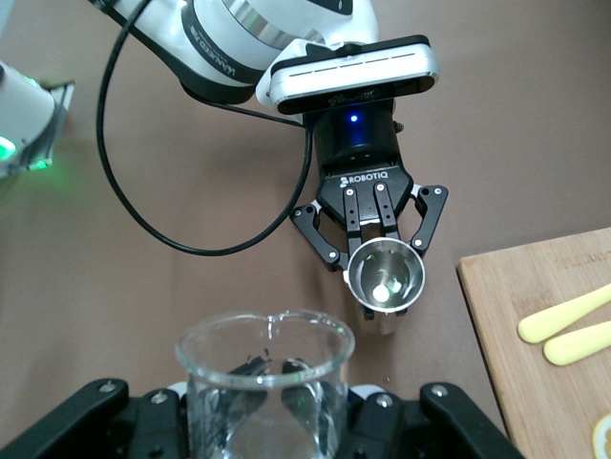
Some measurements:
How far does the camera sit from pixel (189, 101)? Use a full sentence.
The distance from the camera to pixel (189, 101) is 23.8 inches.
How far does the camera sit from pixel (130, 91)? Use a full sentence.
The distance from the camera to pixel (130, 91) is 25.8 inches.
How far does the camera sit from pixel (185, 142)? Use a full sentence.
The distance from the camera to pixel (185, 142) is 22.4 inches.
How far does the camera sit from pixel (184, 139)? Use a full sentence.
The distance from the camera to pixel (184, 139) is 22.6 inches.
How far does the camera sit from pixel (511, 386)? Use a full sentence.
The distance from the camera to pixel (511, 386) is 12.7 inches.
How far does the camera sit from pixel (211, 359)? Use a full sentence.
The distance from the camera to pixel (211, 359) is 4.6 inches.
